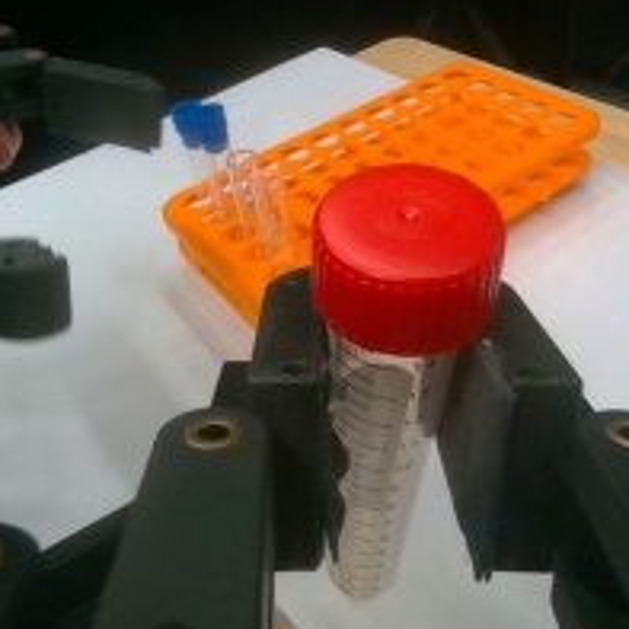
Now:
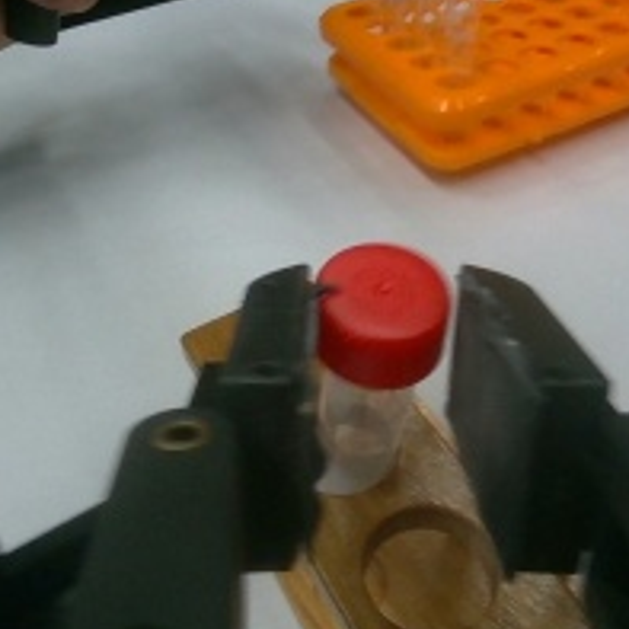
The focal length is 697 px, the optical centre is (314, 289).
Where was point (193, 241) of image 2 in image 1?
[62, 451]
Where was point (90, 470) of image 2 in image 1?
out of view
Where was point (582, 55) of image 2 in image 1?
hidden
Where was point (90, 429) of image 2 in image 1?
out of view
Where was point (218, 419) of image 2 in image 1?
on the gripper
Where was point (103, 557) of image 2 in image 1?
on the gripper
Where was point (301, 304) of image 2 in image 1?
on the gripper
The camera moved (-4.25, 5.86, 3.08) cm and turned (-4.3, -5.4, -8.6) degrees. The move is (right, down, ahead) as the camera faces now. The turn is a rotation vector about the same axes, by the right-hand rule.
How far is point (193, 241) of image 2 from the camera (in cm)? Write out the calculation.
In image 1: (62, 451)
Lens distortion: small
Without the rotation = (62, 451) rotated by (4.3, 5.4, 8.6) degrees = (120, 360)
Disparity in y = 360 - 241 = 119 px
Pixels from centre = 360 - 289 = 71 px
Depth = (focal length × move down - pixels from centre × move ahead) / disparity = (697 × 5.86 - 71 × 3.08) / 119 = (4084.42 - 218.68) / 119 = 3865.74 / 119 = 32.5 cm
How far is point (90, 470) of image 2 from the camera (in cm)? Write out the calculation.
In image 1: out of view, so can't triangulate
Estimated depth ≈ 24.0 cm
